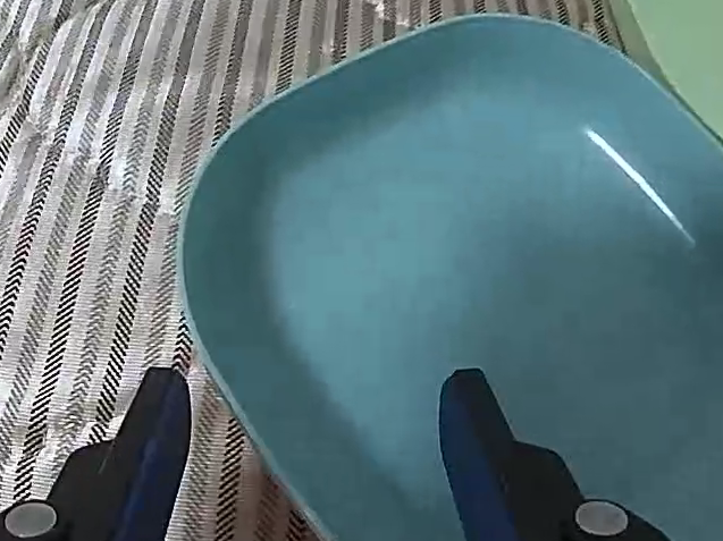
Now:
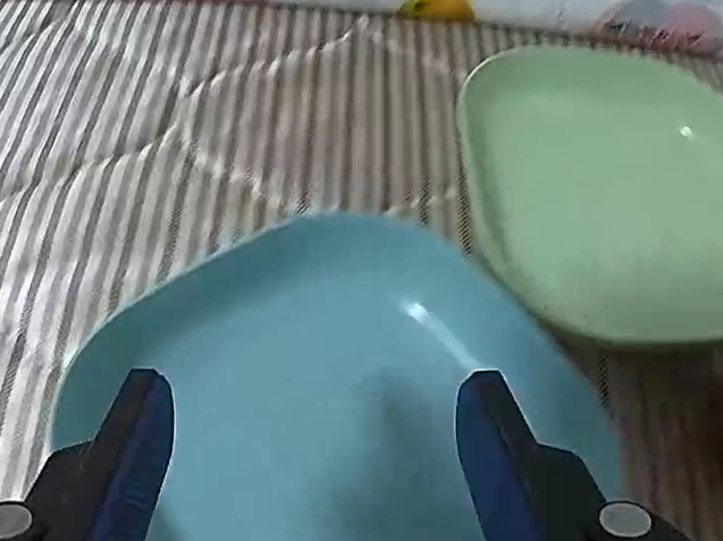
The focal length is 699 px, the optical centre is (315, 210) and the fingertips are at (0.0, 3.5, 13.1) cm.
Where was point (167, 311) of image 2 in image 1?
[296, 128]
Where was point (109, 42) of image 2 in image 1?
out of view
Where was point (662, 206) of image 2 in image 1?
out of view
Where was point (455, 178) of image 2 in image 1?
[592, 17]
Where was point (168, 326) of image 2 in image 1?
[297, 147]
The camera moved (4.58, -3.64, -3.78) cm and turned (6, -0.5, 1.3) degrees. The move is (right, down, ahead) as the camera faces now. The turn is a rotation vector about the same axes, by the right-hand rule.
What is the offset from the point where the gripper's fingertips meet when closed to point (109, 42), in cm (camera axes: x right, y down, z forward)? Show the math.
In image 1: out of view, so can't triangulate
Depth by eye ≈ 32.4 cm
Right of the camera ≈ -10.0 cm
Down from the camera ≈ -8.2 cm
From the fingertips = (right, down, depth) - fingertips = (-10.0, -8.2, 32.4) - (0.0, 3.5, 13.1) = (-10.0, -11.7, 19.3) cm
Between the fingers? no
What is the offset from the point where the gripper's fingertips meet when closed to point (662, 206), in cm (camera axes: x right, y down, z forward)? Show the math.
In image 1: out of view, so can't triangulate
Depth by eye ≈ 27.7 cm
Right of the camera ≈ 15.1 cm
Down from the camera ≈ -0.2 cm
From the fingertips = (right, down, depth) - fingertips = (15.1, -0.2, 27.7) - (0.0, 3.5, 13.1) = (15.1, -3.7, 14.6) cm
Between the fingers? no
